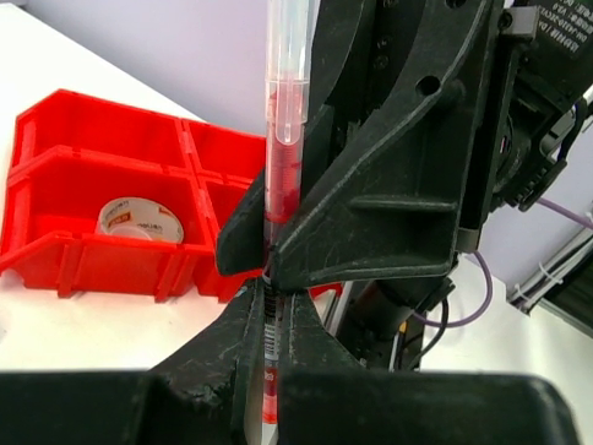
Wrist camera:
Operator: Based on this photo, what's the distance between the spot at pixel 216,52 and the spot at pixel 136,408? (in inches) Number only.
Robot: 32.4
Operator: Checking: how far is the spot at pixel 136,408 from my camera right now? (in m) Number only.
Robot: 0.036
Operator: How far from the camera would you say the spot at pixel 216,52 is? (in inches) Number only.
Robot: 31.4
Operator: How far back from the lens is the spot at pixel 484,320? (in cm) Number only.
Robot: 73.1
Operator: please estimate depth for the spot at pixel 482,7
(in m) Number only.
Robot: 0.154
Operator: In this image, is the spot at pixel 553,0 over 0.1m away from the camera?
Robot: yes
